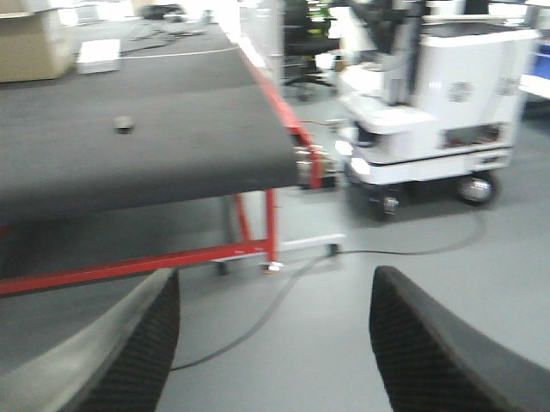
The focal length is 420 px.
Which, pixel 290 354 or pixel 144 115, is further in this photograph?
pixel 290 354

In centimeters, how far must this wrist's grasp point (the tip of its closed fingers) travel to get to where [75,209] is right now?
84.4

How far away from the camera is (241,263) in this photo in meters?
1.846

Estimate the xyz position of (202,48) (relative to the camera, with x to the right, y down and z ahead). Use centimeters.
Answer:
(-32.4, -64.8, 191.3)

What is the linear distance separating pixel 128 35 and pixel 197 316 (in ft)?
5.188

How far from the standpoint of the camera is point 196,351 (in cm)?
142.5

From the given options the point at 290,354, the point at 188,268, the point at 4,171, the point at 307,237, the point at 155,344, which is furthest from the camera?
the point at 307,237

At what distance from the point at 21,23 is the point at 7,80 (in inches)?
8.34

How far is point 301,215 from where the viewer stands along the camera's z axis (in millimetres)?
2210

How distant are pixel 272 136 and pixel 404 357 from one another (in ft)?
2.958

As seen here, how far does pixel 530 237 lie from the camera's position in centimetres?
196.7

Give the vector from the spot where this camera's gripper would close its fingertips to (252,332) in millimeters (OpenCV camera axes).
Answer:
(-79, 464, 1374)

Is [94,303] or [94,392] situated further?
[94,303]

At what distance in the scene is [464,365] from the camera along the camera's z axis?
71 millimetres

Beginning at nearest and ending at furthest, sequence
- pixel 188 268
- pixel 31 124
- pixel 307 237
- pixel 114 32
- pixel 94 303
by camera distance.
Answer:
pixel 31 124 → pixel 94 303 → pixel 188 268 → pixel 307 237 → pixel 114 32

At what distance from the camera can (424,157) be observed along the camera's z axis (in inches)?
79.72

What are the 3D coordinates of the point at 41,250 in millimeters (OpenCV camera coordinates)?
(-1086, 271, 1997)

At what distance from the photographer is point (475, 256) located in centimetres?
185.5

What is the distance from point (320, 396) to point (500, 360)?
4.376ft

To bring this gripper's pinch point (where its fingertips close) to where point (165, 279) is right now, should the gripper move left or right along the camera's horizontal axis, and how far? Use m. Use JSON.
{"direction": "left", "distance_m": 0.027}

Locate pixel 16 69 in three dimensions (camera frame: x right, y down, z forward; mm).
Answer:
(-963, -462, 1598)

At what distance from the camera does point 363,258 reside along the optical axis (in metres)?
1.861

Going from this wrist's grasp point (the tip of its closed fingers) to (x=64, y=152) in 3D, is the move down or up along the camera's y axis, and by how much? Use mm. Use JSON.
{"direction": "up", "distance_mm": 115}

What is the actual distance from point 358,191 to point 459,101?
0.740m

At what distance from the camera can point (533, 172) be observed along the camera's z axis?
255.5cm

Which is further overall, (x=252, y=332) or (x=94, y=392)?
(x=252, y=332)

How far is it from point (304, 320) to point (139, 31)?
1.852 metres
